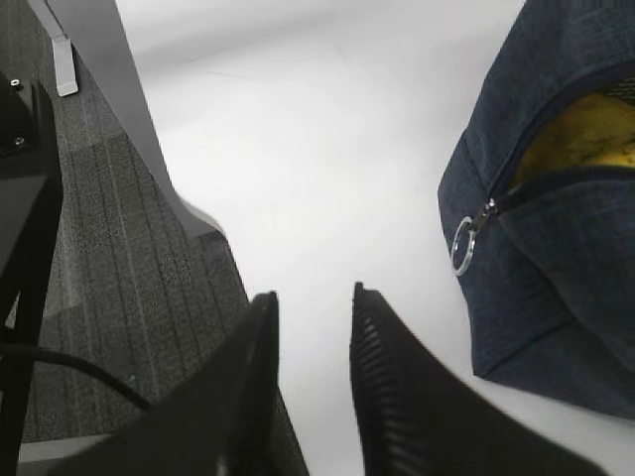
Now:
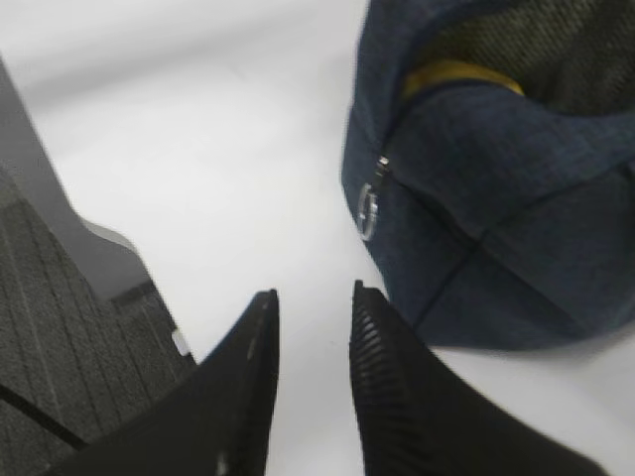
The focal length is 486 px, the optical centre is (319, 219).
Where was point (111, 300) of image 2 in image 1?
[198, 237]
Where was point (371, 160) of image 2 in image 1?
[477, 194]
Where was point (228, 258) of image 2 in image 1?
[314, 256]
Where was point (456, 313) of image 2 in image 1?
[546, 369]
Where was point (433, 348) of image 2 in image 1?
[512, 389]
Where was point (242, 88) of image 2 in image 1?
[346, 70]
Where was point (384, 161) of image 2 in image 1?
[491, 203]
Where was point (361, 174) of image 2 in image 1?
[463, 202]
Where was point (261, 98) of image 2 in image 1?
[364, 83]
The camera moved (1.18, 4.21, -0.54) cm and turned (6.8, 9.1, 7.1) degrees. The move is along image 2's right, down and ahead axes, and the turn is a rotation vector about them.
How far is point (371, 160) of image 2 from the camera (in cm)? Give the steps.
In image 1: (477, 194)
Lens distortion: small
With the camera's turn undone = (477, 194) rotated by (-6.8, -9.1, -7.1) degrees = (395, 238)
Shift in y = 238 − 160 = 78 px
Pixels from centre = 238 − 219 = 19 px
Depth = (focal length × move down − pixels from centre × move ahead) ÷ shift = (486 × 4.21 − 19 × (-0.54)) ÷ 78 = (2046.06 − (-10.26)) ÷ 78 = 2056.32 ÷ 78 = 26.4 cm
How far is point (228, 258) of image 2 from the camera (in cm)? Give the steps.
In image 1: (314, 256)
Lens distortion: small
With the camera's turn undone = (314, 256) rotated by (-6.8, -9.1, -7.1) degrees = (244, 321)
Shift in y = 321 − 258 = 63 px
Pixels from centre = 321 − 219 = 102 px
Depth = (focal length × move down − pixels from centre × move ahead) ÷ shift = (486 × 4.21 − 102 × (-0.54)) ÷ 63 = (2046.06 − (-55.08)) ÷ 63 = 2101.14 ÷ 63 = 33.4 cm
